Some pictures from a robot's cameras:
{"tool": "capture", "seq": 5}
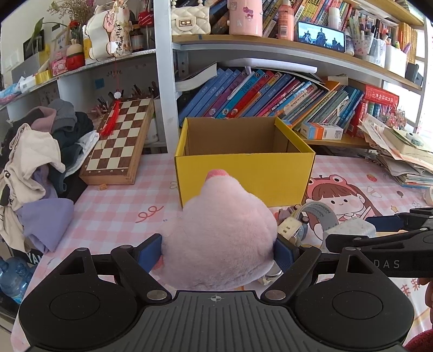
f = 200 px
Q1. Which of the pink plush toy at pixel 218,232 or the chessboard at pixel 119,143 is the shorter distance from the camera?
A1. the pink plush toy

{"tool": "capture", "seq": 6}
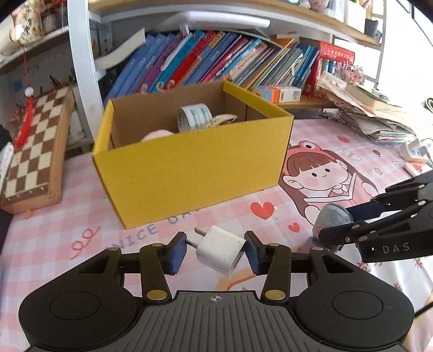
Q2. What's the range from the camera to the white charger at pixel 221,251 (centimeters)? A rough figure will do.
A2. about 13 cm

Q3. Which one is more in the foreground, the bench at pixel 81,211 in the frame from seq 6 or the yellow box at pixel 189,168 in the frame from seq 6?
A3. the yellow box

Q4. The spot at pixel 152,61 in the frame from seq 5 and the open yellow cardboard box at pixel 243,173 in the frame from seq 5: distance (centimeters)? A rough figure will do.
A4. about 65 cm

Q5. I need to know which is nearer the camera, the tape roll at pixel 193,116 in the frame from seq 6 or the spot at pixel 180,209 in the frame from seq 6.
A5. the spot at pixel 180,209 in the frame from seq 6

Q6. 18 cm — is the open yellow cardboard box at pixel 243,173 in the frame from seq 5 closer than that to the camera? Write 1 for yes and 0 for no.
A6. 0

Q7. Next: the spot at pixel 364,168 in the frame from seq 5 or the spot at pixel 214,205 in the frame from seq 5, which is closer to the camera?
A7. the spot at pixel 214,205 in the frame from seq 5

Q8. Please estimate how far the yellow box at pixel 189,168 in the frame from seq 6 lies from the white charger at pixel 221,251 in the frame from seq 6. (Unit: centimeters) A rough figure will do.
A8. about 12 cm

